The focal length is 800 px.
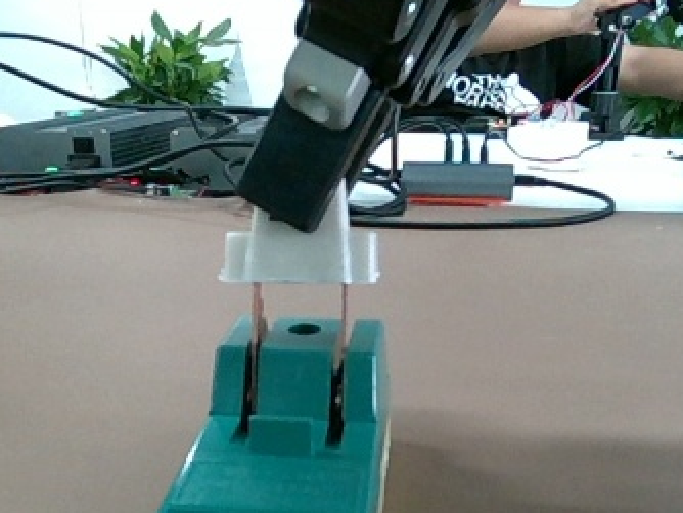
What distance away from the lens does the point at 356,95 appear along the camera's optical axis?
0.17 m

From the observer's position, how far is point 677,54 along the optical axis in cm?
234.1

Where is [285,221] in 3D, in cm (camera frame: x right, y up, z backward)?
(-1.3, 0.8, -18.7)

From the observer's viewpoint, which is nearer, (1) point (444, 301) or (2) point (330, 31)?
(2) point (330, 31)

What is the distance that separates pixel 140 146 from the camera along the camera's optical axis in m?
0.80

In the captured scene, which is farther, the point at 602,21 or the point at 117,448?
the point at 602,21

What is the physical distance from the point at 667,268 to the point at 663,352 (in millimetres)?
145

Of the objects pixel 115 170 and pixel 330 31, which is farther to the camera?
pixel 115 170

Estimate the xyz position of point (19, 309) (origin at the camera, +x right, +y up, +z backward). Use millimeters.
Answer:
(-162, -27, -391)

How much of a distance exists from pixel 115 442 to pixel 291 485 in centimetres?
10.8

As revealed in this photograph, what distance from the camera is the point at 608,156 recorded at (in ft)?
3.33

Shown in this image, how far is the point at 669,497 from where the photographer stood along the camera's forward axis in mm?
223

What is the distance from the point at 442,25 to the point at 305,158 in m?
0.05

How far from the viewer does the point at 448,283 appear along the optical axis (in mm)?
437

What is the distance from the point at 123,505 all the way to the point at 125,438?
42 millimetres

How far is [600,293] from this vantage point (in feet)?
1.36

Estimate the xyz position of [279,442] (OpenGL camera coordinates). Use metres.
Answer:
(-0.015, -0.043, -0.181)

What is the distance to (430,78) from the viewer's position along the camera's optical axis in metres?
0.21

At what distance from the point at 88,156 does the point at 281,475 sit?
0.63m

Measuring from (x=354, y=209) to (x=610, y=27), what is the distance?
799 mm

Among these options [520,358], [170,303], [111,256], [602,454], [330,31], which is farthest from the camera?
[111,256]

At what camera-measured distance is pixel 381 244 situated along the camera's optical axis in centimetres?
52.0

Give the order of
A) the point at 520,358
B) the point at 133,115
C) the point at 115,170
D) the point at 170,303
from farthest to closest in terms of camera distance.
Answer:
the point at 133,115
the point at 115,170
the point at 170,303
the point at 520,358
